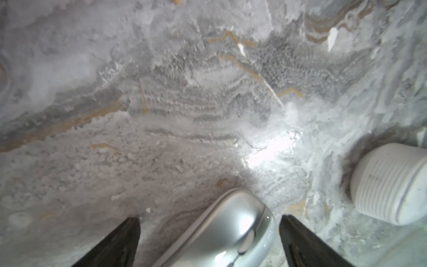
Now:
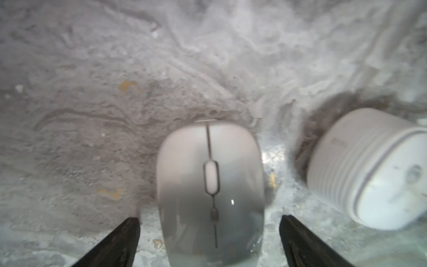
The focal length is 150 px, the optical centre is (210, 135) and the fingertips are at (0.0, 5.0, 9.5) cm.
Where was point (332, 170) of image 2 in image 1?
[375, 197]
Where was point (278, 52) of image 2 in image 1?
[317, 127]
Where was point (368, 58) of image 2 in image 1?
[375, 109]
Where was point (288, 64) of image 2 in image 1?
[325, 131]
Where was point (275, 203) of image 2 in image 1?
[330, 222]
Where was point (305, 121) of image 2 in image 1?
[342, 161]
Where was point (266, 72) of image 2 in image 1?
[311, 141]
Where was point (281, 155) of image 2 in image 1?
[329, 189]
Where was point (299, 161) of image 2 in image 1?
[342, 189]
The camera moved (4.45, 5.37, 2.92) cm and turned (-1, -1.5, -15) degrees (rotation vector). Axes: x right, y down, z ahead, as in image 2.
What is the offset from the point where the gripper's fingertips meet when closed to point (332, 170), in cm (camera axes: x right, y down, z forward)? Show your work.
Same point in image 1: (375, 197)
Lens distortion: small
Without the rotation = (375, 197) rotated by (1, 1.5, 15) degrees = (360, 237)
Shift in y = 237 − 170 = 67 px
Pixels from centre = 237 − 135 = 102 px
Depth = (focal length × move down − pixels from centre × move ahead) / shift = (150 × 5.37 − 102 × 2.92) / 67 = (805.5 − 297.84) / 67 = 507.66 / 67 = 7.6 cm
Right of the camera ≈ 6.2 cm
Down from the camera ≈ 1.6 cm
Offset = (right, down, depth) − fingertips = (6.2, 1.6, 7.6) − (0.0, 5.0, 9.5) = (6.2, -3.4, -1.9) cm
Between the fingers? no
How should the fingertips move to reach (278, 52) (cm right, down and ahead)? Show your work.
Same point in image 1: (317, 127)
Lens distortion: small
Without the rotation = (317, 127) rotated by (1, 1.5, 15) degrees = (322, 153)
Shift in y = 153 − 52 = 101 px
Pixels from centre = 153 − 135 = 18 px
Depth = (focal length × move down − pixels from centre × move ahead) / shift = (150 × 5.37 − 18 × 2.92) / 101 = (805.5 − 52.56) / 101 = 752.94 / 101 = 7.5 cm
Right of the camera ≈ 3.4 cm
Down from the camera ≈ -3.9 cm
Offset = (right, down, depth) − fingertips = (3.4, -3.9, 7.5) − (0.0, 5.0, 9.5) = (3.4, -8.9, -2.0) cm
Between the fingers? no
